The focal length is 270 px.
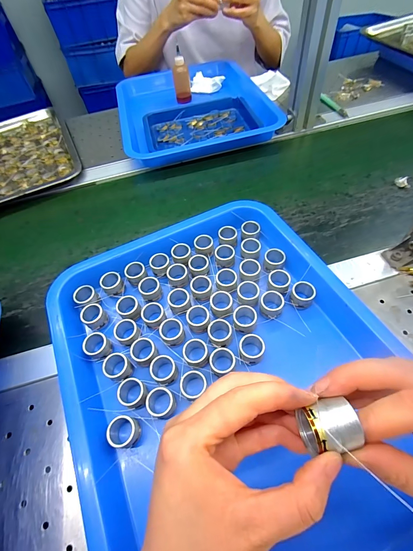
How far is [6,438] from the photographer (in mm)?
266

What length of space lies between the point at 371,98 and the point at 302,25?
25.3cm

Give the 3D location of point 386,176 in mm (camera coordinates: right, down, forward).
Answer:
(291, -160, 444)

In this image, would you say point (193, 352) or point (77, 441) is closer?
point (77, 441)

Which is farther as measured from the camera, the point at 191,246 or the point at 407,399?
the point at 191,246

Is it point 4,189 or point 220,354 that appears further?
point 4,189

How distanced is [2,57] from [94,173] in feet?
4.159

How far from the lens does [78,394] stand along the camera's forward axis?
0.254 metres

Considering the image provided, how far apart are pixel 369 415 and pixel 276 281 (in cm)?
20.6

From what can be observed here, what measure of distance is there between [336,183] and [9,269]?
51.7 cm

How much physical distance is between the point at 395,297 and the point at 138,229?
13.96 inches

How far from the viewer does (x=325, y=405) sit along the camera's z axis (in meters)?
0.141

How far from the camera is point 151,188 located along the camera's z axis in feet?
1.555

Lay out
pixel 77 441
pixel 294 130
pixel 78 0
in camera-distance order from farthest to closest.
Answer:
1. pixel 78 0
2. pixel 294 130
3. pixel 77 441

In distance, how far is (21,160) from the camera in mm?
548

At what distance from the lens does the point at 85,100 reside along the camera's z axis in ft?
4.666

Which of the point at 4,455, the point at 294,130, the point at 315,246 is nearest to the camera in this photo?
the point at 4,455

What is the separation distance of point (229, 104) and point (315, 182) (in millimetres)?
277

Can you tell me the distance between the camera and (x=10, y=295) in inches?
14.60

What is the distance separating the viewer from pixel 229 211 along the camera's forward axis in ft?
1.219

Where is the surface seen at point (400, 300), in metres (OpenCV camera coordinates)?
(0.224, 0.028, 0.316)

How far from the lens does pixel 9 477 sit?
0.817 feet

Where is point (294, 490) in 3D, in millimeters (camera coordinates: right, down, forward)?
(40, 96, 123)
